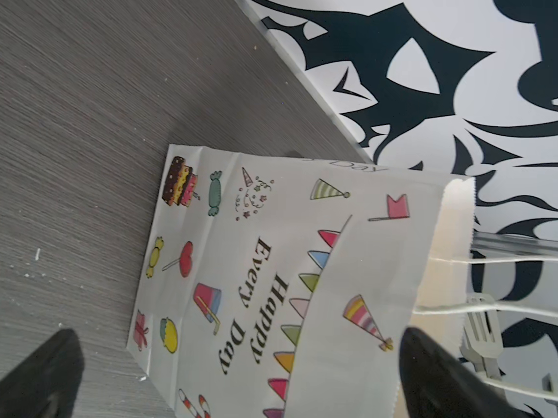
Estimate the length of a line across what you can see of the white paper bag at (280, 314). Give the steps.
Physical span ≈ 28.9 cm
Edges: (136, 299), (460, 333)
Apparent span = √((460 − 136)² + (333 − 299)²) = 326 px
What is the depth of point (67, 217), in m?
0.321
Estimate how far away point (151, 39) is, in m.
0.382
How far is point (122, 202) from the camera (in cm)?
35.6
